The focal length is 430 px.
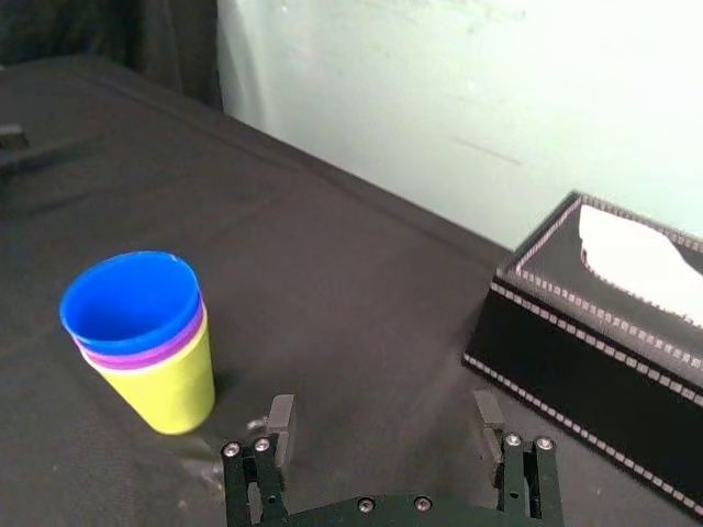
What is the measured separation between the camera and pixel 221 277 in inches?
14.82

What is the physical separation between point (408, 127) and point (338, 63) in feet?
0.586

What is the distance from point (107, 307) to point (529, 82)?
570mm

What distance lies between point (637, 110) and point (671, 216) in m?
0.143

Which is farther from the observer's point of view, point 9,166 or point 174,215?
point 9,166

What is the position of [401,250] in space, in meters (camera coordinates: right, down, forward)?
(0.044, -0.019, 0.414)

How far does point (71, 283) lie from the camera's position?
36.2cm

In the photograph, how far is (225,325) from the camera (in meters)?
0.338

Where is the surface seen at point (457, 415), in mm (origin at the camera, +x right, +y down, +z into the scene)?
(69, 98, 292)

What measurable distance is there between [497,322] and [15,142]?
1.301 ft

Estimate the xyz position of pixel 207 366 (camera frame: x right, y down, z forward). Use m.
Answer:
(-0.087, 0.056, 0.253)

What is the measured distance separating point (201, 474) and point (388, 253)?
24.1cm

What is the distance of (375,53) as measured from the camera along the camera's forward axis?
715 mm

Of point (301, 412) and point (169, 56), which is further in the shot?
point (169, 56)

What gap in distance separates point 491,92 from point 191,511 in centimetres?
61.3

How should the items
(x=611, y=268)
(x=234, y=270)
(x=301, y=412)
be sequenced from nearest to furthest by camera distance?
(x=611, y=268)
(x=301, y=412)
(x=234, y=270)

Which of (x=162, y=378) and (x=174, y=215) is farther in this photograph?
(x=174, y=215)

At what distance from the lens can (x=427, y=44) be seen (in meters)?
0.645

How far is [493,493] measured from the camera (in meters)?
0.256

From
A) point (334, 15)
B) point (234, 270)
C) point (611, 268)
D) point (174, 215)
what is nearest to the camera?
point (611, 268)

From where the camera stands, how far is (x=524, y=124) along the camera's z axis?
0.608 metres

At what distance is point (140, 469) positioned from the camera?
0.839 feet

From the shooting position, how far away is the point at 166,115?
600 millimetres
